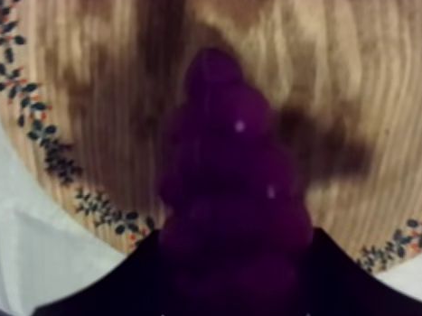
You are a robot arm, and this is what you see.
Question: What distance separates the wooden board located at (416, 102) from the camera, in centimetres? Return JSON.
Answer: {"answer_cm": 14.4}

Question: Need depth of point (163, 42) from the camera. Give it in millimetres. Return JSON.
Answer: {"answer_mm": 152}

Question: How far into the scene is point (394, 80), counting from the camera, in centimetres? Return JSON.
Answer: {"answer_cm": 14.2}

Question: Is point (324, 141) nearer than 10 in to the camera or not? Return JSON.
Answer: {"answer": true}

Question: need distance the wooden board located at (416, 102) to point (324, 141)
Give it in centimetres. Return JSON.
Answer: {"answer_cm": 5.0}

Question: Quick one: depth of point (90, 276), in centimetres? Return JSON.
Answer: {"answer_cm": 21.7}

